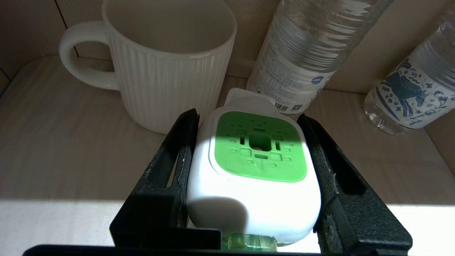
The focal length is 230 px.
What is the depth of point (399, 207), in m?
0.238
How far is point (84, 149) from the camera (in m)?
0.192
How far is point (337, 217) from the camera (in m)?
0.072
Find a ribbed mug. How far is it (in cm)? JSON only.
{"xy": [167, 64], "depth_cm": 15.1}
